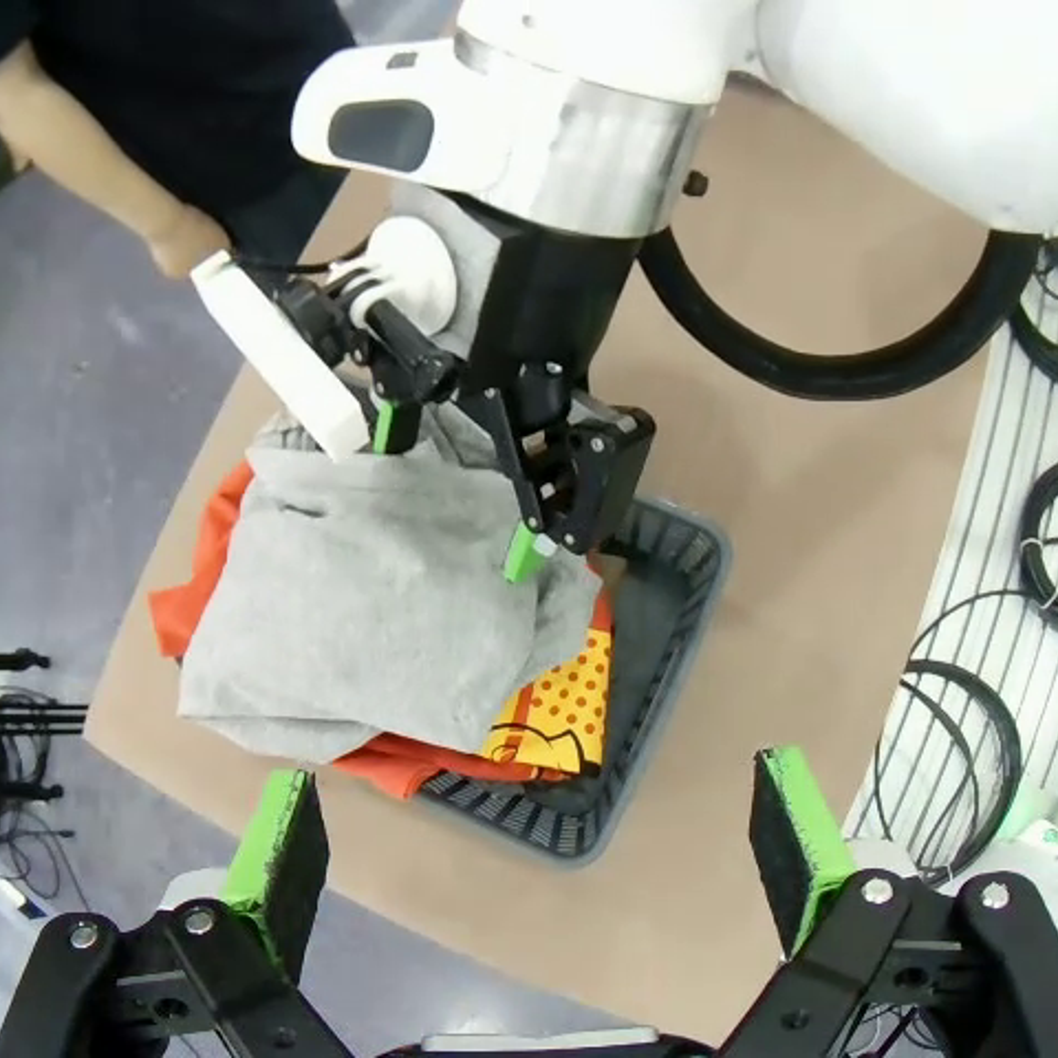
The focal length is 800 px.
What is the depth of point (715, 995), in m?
0.52
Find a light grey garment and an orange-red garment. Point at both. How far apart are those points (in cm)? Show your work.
Light grey garment: pixel (364, 616), depth ≈ 38.2 cm
Orange-red garment: pixel (400, 765), depth ≈ 43.6 cm
Offset in the image plane ≈ 9.2 cm
Depth offset = 43.6 − 38.2 = 5.4 cm
Straight-line distance = √(offset in the image plane² + depth offset²) = √(9.2² + 5.4²) = 10.7 cm
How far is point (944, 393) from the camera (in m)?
0.58
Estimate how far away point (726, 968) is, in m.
0.52
